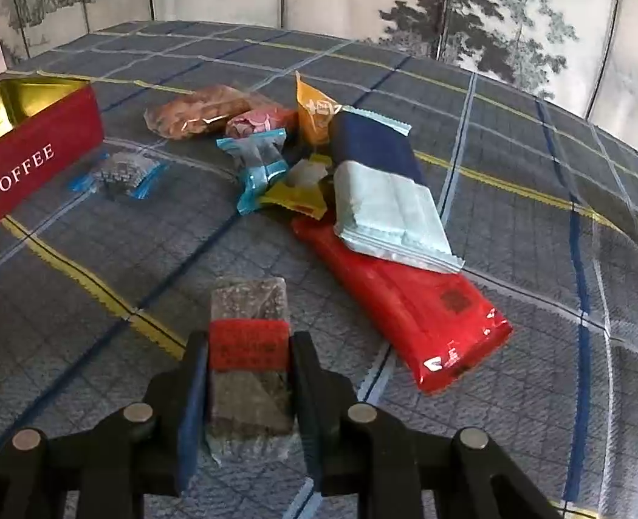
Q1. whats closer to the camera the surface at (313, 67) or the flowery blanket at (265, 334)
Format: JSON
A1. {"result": null}

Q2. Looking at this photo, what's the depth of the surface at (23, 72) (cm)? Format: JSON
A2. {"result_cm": 41.5}

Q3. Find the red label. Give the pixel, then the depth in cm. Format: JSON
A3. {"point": [248, 339], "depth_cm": 11.0}

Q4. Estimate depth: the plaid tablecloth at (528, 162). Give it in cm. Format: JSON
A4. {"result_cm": 30.2}

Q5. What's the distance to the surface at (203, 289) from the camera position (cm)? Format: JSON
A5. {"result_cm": 16.6}

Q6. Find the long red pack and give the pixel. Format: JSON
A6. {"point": [408, 302]}

